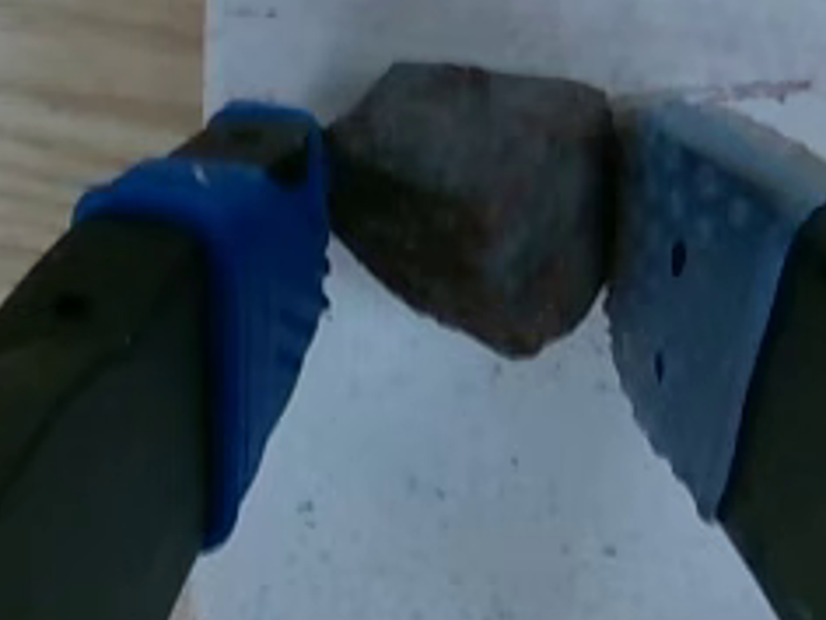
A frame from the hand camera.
[request] What gripper opening do I need for the dark brown rough mineral chunk?
A. 2.1 in
B. 1.1 in
[reply] B
[request] The dark brown rough mineral chunk is how far from the camera?
A. 16.7 in
B. 11.2 in
C. 5.1 in
D. 7.6 in
[reply] C
[request] Checking: how far is the white rectangular streak plate from my camera right now?
A. 2.6 in
B. 1.2 in
C. 0.6 in
D. 5.6 in
[reply] D
